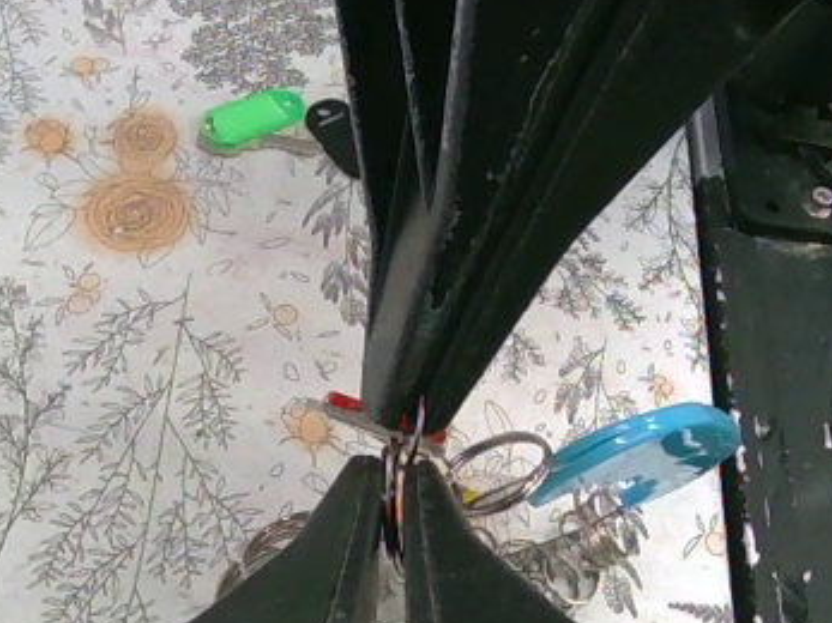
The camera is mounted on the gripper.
fingertip approach offset of the green key	25.1 centimeters
the green key left or right of hand	left
